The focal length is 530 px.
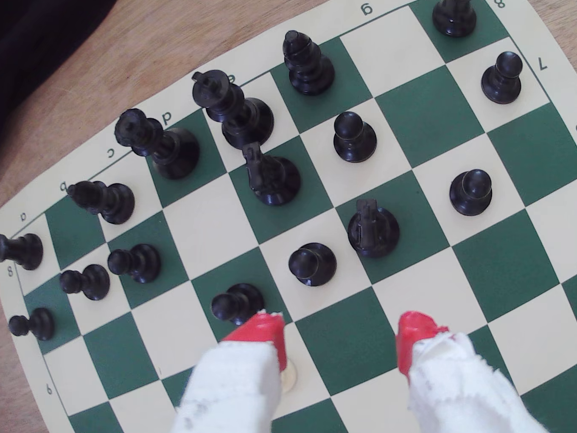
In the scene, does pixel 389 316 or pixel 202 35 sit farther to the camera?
pixel 202 35

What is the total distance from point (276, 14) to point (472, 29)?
0.098 metres

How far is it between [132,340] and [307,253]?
0.102 meters

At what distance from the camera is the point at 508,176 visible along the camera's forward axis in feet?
0.697

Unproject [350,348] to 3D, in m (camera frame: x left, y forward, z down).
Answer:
(-0.026, 0.218, 0.057)

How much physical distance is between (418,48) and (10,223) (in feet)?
0.818

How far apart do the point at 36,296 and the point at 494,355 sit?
0.790ft

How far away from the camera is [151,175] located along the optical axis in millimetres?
250

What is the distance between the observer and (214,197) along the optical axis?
24.1 cm

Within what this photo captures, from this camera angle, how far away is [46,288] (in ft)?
0.846

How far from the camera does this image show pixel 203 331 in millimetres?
234

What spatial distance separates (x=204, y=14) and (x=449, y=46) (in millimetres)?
129

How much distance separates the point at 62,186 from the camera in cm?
26.3

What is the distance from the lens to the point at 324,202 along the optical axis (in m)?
0.229

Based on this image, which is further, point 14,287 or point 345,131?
point 14,287

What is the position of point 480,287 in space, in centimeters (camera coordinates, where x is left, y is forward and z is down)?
(-8.1, 20.9, 3.0)

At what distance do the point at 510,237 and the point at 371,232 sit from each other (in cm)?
6.5

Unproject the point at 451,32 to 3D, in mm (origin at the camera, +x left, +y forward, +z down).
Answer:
(-74, 223, -87)

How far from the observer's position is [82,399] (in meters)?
0.245

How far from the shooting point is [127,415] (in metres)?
0.237
